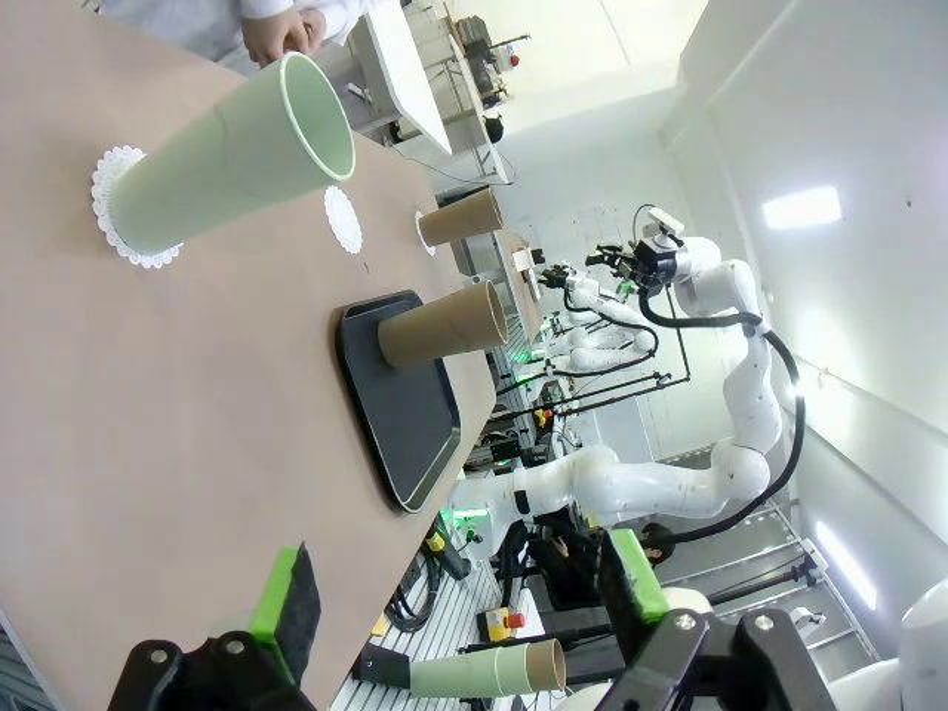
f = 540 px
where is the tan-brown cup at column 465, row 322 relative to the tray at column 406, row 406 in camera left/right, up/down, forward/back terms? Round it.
Right: 0.09 m, then up: 0.11 m, then back: 0.13 m.
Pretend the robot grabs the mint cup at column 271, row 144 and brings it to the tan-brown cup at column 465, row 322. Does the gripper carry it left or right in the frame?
Right.
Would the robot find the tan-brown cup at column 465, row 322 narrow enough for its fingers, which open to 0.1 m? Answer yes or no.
Yes.
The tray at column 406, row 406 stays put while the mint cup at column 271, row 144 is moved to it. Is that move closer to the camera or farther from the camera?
Farther.
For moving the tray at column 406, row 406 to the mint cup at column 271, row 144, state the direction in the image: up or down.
Up.
